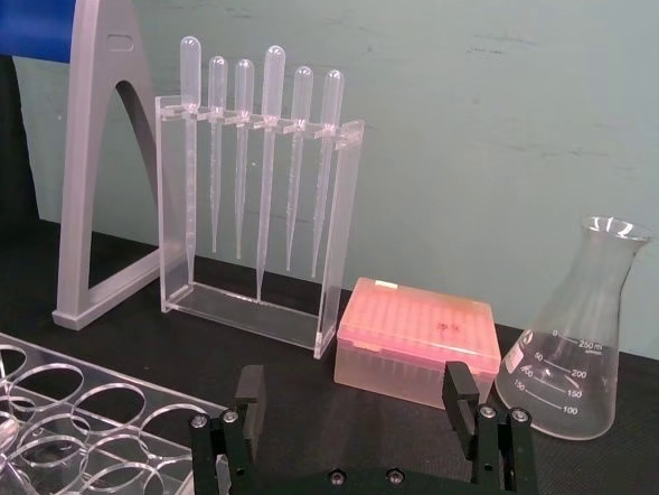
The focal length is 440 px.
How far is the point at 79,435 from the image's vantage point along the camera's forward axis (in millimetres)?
261

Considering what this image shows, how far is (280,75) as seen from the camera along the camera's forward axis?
12.43 inches

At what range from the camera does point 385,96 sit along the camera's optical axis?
2.201ft

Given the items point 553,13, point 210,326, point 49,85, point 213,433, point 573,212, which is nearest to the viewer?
point 213,433

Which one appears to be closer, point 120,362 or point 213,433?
point 213,433

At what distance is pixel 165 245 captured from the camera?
379 millimetres

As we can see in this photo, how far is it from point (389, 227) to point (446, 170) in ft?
0.440

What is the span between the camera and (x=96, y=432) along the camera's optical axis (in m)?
0.265

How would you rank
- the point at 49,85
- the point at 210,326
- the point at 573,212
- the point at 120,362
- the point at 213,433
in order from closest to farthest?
the point at 213,433, the point at 120,362, the point at 210,326, the point at 573,212, the point at 49,85

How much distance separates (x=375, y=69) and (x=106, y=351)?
53.0 centimetres

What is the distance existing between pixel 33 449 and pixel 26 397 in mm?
53

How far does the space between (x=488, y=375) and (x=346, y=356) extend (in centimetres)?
10.0

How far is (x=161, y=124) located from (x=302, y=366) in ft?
0.718

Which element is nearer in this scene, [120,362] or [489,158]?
[120,362]

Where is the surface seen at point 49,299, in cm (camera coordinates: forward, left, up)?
(40.1, 25.9, -4.8)

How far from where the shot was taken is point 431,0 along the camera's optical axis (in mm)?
605

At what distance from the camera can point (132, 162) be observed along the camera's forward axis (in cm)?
84.1

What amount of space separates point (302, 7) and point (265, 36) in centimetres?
7.3

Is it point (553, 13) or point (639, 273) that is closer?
point (553, 13)

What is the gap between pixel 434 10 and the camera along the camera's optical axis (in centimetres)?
61.0

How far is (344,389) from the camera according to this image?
0.333 m

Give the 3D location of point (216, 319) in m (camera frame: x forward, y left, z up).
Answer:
(0.395, 0.102, -0.065)

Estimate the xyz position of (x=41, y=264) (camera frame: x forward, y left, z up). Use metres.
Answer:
(0.458, 0.304, -0.018)
